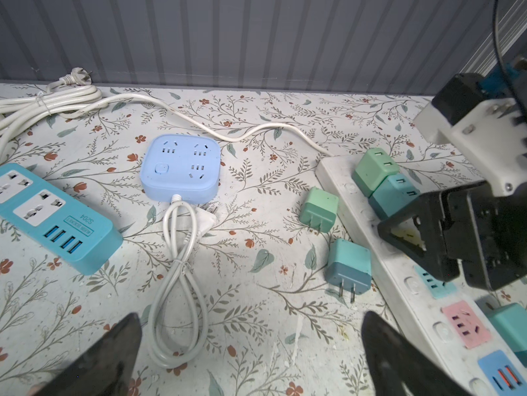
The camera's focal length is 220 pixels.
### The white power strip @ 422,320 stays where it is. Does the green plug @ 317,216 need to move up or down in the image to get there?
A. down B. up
A

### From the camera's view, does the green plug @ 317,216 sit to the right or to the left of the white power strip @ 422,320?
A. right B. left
B

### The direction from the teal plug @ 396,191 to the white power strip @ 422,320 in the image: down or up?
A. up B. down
B

